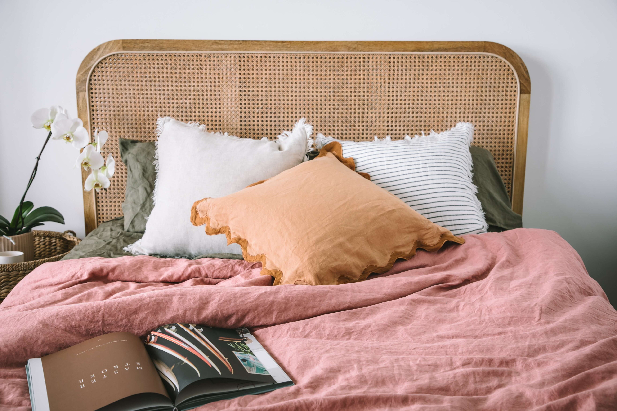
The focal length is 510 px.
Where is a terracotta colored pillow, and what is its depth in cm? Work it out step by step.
Position in the image: (320, 224)
Endpoints: (190, 214), (462, 240)
Apparent size = √((462 − 190)² + (240 − 214)²) = 273 px
Real size ≈ 64.2 cm
Depth = focal length × real size / apparent size = 510 × 64.2 / 273 = 119.9 cm
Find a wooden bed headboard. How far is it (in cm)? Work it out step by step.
Position in the image: (304, 92)
Endpoints: (79, 95), (529, 92)
Apparent size = √((529 − 79)² + (95 − 92)²) = 450 px
Real size ≈ 157.5 cm
Depth = focal length × real size / apparent size = 510 × 157.5 / 450 = 178.5 cm
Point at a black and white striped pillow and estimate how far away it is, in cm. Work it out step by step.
Position in the image: (424, 174)
Endpoints: (317, 135), (481, 205)
Apparent size = √((481 − 317)² + (205 − 135)²) = 178 px
Real size ≈ 52.6 cm
Depth = focal length × real size / apparent size = 510 × 52.6 / 178 = 150.7 cm
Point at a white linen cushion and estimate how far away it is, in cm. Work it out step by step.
Position in the image: (208, 178)
Endpoints: (124, 248), (302, 119)
Apparent size = √((302 − 124)² + (248 − 119)²) = 220 px
Real size ≈ 62.7 cm
Depth = focal length × real size / apparent size = 510 × 62.7 / 220 = 145.3 cm
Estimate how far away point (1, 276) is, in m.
1.398
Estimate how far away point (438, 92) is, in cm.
178.3
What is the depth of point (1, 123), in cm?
180.7
